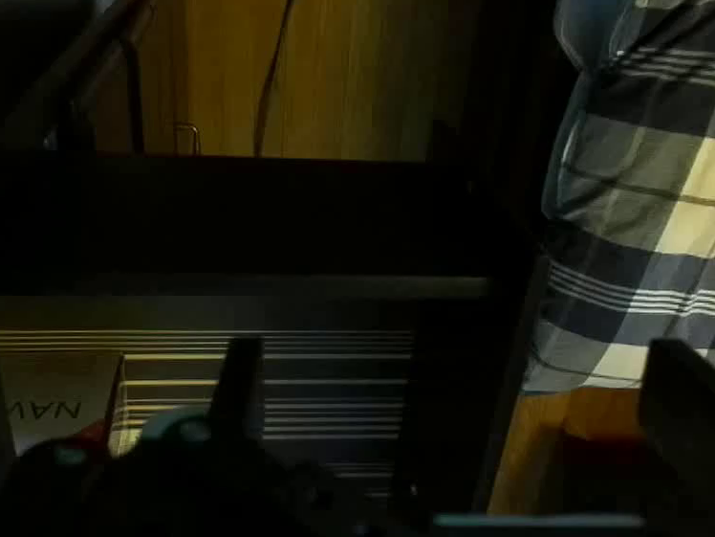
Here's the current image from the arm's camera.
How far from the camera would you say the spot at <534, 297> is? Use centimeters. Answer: About 33.6 centimeters
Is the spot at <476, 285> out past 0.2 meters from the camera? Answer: Yep
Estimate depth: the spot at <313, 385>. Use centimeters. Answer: About 53.5 centimeters
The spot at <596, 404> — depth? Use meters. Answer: About 2.049 meters
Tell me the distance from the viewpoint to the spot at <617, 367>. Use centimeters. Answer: About 105.8 centimeters
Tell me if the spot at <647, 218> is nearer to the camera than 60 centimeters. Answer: Nope
